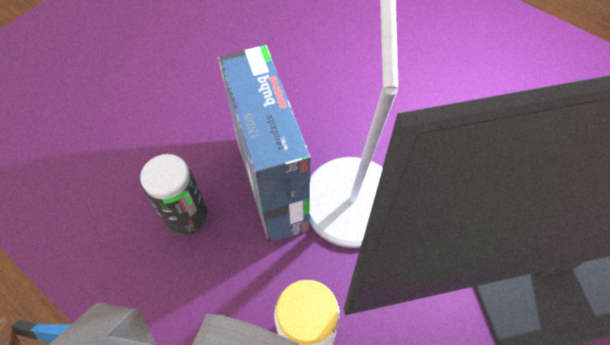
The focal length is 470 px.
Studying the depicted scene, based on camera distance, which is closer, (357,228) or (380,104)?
(380,104)

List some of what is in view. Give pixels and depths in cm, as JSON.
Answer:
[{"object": "jar", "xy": [307, 313], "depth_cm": 50.3}, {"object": "box", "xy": [268, 141], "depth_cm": 51.5}]

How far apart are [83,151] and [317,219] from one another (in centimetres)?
39.3

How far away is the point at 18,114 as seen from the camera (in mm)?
787

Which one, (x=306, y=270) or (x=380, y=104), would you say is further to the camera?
(x=306, y=270)

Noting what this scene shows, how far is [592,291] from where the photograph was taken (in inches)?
24.67

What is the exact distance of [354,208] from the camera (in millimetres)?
679

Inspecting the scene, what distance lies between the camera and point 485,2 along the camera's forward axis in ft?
3.011

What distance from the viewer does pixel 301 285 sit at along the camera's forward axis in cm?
51.8

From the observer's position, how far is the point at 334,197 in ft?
2.259

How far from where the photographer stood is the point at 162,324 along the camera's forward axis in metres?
0.617

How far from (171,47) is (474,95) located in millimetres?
546

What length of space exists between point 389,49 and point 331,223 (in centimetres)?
33.8

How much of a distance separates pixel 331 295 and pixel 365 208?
7.68 inches

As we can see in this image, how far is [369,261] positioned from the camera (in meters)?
0.381

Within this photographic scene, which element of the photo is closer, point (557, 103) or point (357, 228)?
point (557, 103)

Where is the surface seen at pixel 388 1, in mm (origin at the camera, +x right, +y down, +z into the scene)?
(67, -139, 382)

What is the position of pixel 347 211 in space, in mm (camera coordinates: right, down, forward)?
(60, 56, 677)
